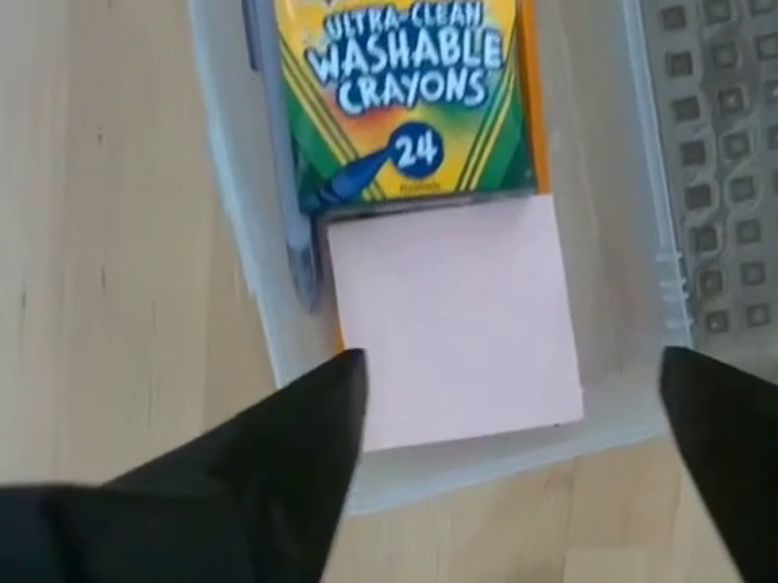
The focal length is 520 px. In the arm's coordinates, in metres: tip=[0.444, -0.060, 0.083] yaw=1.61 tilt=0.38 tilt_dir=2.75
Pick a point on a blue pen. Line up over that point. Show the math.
Blue pen: at (292, 243)
Spot straight below the gripper: (456, 345)
Gap right in the image ≈ -0.055 m
Gap up in the image ≈ 0.034 m
Image right, in the arm's axes = (cos(yaw), sin(yaw)) = (cos(1.61), sin(1.61)) = (-0.039, 0.999)
Image up, in the arm's axes = (-sin(yaw), cos(yaw)) = (-0.999, -0.039)
Move = gap right × image right + gap up × image up = -0.055 × (-0.039, 0.999) + 0.034 × (-0.999, -0.039) = (-0.032, -0.056) m
Target = tip + move = (0.444, -0.060) + (-0.032, -0.056) = (0.412, -0.116) m
Distance to move = √((-0.032)² + (-0.056)²) = 0.064 m
Lined up to begin with (within 0.02 m)? 0.064 ≥ 0.02, so no
